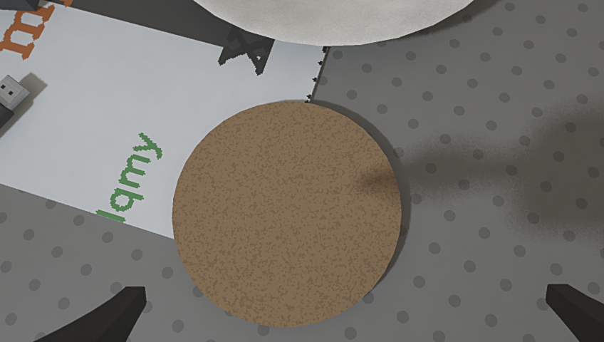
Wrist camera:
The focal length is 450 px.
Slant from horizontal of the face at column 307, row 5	23°
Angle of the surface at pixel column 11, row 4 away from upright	0°
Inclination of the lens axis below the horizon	73°
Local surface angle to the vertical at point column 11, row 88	90°
